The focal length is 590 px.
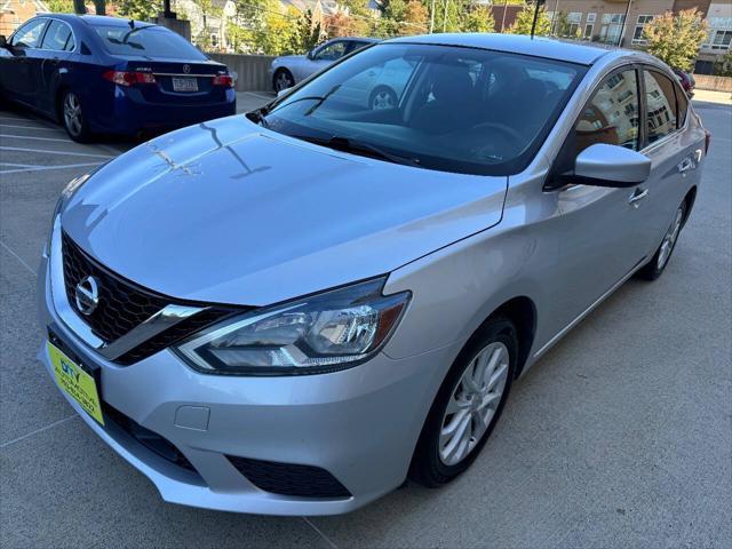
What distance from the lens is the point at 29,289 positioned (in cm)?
341

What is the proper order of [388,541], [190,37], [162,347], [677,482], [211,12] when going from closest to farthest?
[162,347] → [388,541] → [677,482] → [190,37] → [211,12]

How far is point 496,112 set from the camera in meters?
2.61

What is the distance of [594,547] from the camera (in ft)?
6.78

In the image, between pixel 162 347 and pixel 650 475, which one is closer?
pixel 162 347

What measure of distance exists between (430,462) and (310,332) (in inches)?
28.8

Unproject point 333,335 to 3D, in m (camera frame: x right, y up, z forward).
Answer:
(-0.09, -0.17, 1.61)

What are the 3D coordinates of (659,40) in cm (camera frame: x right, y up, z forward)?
(2228, 1776, 4456)

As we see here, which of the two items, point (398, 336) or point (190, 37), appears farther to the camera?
point (190, 37)

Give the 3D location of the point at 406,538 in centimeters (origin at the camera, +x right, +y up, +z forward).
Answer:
(14, -91, 203)

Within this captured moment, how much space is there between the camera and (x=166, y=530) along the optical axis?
1.98m

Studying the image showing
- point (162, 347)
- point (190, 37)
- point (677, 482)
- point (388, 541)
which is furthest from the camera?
point (190, 37)

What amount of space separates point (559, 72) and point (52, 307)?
91.8 inches

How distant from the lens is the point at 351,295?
165cm

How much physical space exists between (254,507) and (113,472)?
0.80 m

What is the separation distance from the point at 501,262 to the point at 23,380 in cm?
217

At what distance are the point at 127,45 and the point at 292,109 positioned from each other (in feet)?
14.6

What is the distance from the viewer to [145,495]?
83.0 inches

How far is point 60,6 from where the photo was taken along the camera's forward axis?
3869cm

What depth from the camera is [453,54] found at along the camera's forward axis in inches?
117

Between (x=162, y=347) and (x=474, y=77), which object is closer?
(x=162, y=347)

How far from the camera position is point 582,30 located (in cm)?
5850

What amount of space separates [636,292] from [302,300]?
3.46m
